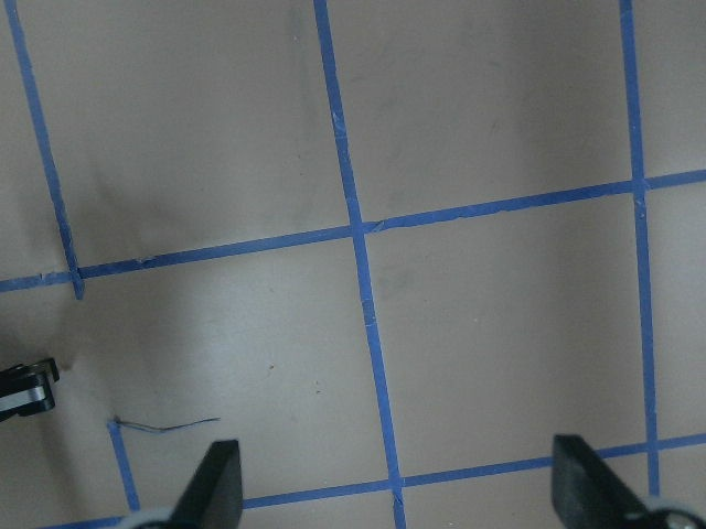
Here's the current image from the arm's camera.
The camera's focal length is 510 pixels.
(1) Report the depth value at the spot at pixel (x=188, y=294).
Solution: 44.7 centimeters.
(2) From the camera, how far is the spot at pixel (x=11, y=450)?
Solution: 47.3 centimeters.
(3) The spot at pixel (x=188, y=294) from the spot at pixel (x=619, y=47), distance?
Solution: 41.5 centimeters.
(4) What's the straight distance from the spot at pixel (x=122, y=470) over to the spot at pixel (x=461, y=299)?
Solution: 35.2 centimeters.
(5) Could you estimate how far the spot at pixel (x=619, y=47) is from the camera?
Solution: 41.1 centimeters.
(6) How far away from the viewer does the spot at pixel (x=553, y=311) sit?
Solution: 45.1 centimeters.
